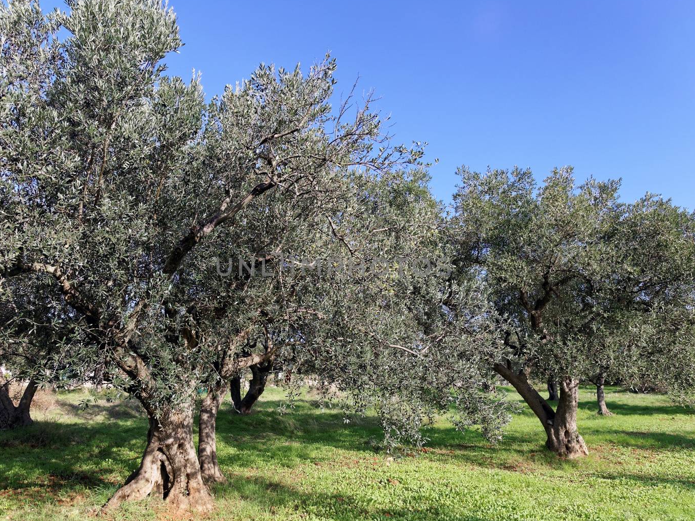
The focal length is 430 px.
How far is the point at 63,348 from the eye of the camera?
25.5ft

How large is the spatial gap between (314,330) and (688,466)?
19355 millimetres

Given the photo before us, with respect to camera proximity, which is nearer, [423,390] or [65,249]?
[65,249]

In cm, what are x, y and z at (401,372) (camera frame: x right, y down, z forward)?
(148, 308, 1183)

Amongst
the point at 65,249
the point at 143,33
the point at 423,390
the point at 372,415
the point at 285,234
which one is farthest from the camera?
the point at 372,415

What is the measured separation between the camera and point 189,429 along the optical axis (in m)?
11.6

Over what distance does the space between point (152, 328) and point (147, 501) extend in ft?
17.2

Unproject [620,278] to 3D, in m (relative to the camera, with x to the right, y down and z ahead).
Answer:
(11.18, 0.76, 18.05)

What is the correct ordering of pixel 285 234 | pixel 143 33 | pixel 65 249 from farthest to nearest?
pixel 285 234, pixel 143 33, pixel 65 249

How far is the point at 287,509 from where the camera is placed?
470 inches

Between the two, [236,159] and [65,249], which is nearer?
[65,249]

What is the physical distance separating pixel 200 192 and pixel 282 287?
3.07 m

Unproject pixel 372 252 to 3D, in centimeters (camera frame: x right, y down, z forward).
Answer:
(65, -20, 1120)

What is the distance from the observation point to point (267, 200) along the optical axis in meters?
11.0

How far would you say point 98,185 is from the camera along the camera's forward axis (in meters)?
8.32

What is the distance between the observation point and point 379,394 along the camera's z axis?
11405 millimetres

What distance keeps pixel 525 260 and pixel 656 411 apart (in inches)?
1294

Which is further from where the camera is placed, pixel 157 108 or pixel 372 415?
pixel 372 415

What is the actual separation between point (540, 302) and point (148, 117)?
17.5m

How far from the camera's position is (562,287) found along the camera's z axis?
1995cm

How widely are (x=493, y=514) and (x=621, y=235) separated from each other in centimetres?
1291

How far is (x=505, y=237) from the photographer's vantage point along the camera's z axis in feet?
62.0

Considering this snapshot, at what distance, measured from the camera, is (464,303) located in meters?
15.2
